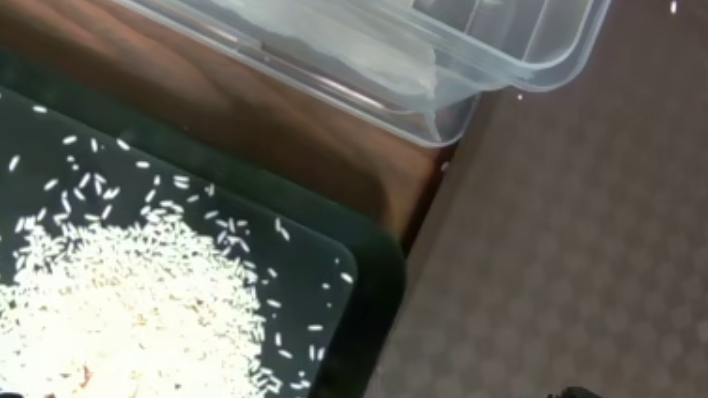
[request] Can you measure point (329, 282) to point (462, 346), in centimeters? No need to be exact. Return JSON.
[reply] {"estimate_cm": 8}
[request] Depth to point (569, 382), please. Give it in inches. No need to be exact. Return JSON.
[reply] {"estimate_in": 13}
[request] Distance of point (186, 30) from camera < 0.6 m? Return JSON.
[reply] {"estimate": true}
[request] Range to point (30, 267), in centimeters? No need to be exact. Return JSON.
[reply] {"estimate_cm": 26}
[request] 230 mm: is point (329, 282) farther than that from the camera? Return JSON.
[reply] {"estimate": true}
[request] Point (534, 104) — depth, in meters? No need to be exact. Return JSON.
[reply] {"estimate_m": 0.34}
